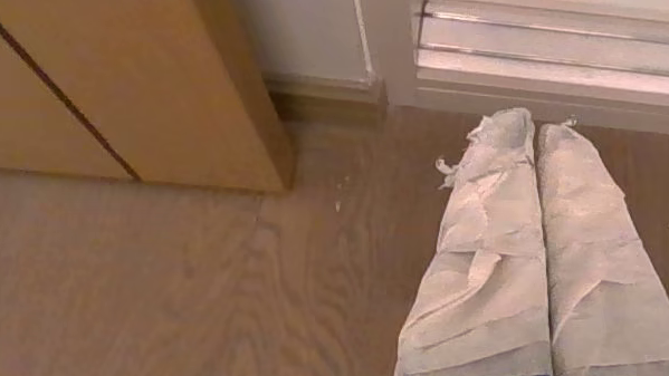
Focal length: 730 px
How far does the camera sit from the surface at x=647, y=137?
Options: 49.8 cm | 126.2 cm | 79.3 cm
79.3 cm
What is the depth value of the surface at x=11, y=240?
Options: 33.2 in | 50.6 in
33.2 in
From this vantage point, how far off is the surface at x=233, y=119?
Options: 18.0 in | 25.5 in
25.5 in
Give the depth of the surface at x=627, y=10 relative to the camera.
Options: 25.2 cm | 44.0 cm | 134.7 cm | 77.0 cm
77.0 cm
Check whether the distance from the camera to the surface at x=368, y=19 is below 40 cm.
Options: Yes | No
No
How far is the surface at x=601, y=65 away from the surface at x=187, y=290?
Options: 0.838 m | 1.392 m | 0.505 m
0.505 m
